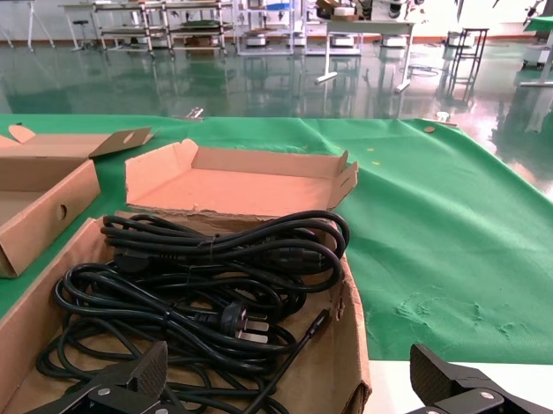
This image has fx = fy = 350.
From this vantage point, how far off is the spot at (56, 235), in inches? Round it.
Roughly 15 in

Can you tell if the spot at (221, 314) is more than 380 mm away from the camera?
No

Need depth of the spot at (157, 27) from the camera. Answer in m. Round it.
Roughly 4.03 m

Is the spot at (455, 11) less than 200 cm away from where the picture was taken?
No

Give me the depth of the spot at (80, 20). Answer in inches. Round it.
Roughly 168 in

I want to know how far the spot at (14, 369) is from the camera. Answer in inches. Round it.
Roughly 9 in

